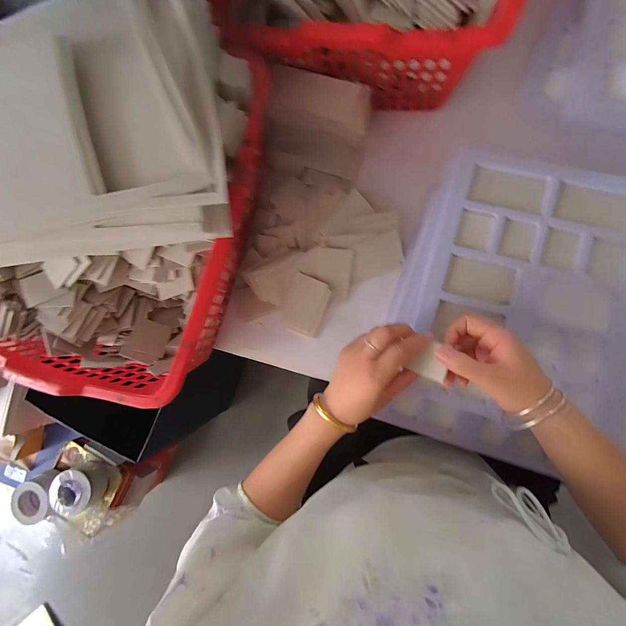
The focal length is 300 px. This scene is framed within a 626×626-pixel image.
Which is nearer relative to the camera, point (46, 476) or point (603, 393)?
point (603, 393)

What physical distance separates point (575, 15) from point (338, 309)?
575 millimetres

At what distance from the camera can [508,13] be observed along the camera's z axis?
1.115 ft

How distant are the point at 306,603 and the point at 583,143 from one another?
64.4 cm

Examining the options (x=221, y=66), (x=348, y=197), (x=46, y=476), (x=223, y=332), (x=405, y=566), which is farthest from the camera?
(x=46, y=476)

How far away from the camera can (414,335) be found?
1.072ft

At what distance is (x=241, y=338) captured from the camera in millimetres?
523

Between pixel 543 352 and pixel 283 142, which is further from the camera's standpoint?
pixel 283 142

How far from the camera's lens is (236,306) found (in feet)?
1.693

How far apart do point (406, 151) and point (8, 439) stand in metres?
1.602

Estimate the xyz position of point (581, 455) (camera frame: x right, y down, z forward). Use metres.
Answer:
(0.252, 0.134, 0.281)

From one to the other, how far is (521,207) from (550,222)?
0.131ft

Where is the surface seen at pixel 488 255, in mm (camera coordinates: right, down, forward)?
(237, -78, 404)

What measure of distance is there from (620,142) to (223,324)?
0.655 meters

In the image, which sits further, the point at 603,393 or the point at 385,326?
the point at 603,393

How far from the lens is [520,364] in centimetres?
28.9

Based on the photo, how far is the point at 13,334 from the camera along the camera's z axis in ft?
1.358

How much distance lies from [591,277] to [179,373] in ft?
1.751

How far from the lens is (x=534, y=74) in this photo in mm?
466

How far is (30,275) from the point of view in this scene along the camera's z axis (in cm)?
42.4

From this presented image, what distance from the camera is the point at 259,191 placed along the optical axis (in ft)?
1.739

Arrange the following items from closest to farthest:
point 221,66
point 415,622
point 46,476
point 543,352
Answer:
point 415,622
point 221,66
point 543,352
point 46,476

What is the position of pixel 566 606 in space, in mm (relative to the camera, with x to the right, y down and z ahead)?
(165, 191, 195)
